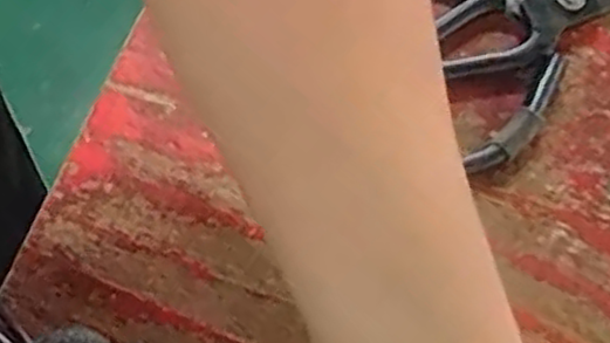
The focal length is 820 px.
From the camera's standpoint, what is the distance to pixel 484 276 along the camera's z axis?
0.243 metres

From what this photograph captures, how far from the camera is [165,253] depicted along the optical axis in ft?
1.076

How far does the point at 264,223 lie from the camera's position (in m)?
0.252

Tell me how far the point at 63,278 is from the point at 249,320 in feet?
0.248

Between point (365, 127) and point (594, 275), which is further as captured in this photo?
point (594, 275)

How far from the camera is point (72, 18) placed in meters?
1.288

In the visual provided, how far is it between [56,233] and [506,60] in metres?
0.214

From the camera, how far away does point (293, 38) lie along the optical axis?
0.232 m

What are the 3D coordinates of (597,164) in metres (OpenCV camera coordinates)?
(0.124, -0.003, 0.369)

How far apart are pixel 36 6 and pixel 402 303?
1.177 metres

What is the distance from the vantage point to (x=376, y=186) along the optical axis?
0.236 meters

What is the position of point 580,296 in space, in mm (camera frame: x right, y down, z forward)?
(108, 50, 341)

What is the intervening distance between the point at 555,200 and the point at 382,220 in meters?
0.148

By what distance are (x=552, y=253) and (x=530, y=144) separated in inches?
1.94

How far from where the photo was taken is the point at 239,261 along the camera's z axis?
12.93 inches

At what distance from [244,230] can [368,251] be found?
0.110m

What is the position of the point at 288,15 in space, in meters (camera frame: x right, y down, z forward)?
(-0.005, -0.044, 0.231)

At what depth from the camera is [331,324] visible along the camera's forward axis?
24.1cm

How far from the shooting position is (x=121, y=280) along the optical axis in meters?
0.321
